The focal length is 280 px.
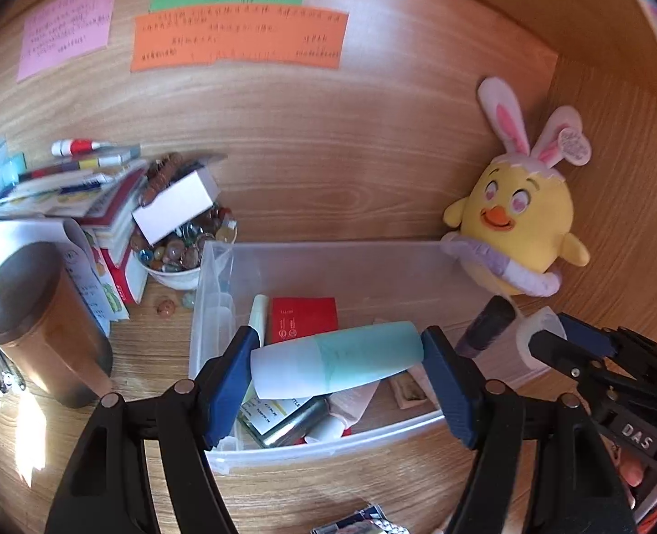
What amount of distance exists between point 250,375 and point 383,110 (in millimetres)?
284

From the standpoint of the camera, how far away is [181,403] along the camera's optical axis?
0.217 feet

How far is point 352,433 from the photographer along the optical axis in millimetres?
186

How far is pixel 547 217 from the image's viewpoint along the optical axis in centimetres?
23.5

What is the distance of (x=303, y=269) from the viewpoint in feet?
0.805

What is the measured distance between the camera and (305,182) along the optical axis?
0.307 m

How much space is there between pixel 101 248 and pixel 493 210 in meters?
0.399

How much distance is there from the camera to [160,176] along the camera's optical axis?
19.2 centimetres

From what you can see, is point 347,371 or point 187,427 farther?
point 347,371

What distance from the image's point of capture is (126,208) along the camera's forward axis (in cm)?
19.5

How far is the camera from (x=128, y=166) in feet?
0.590

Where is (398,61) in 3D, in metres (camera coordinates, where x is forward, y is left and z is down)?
(0.229, -0.071, -0.215)

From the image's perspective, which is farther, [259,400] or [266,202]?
[266,202]

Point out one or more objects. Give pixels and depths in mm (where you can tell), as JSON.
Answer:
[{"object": "table", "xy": [295, 493], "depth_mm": 147}, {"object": "teal-and-white bottle", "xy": [336, 366], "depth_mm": 103}, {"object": "red packet", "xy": [303, 319], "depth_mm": 230}, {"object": "clear plastic bin", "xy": [323, 439]}, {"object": "brown mug", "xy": [40, 320]}]

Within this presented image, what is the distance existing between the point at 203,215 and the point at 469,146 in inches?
13.20

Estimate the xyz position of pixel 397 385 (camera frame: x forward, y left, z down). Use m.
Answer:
(0.211, -0.056, 0.098)

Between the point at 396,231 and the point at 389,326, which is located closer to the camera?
the point at 389,326

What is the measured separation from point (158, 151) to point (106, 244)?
0.387 ft
